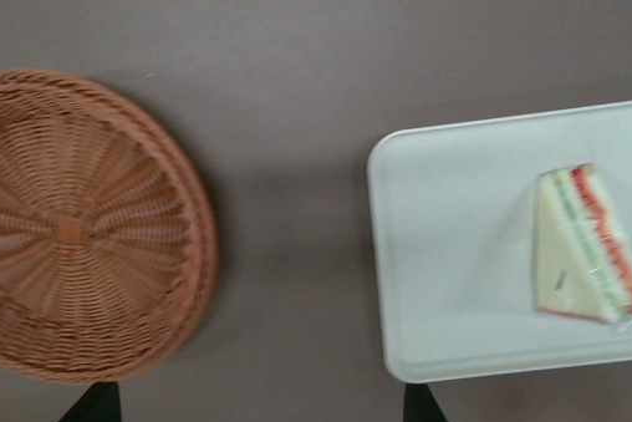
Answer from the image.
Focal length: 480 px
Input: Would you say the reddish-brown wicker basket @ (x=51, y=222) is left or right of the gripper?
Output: Left
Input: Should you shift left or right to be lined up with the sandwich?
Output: Right
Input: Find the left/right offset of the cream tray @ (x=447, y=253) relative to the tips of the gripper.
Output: 15.7 cm right
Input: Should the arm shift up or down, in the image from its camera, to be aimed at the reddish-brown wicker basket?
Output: Up
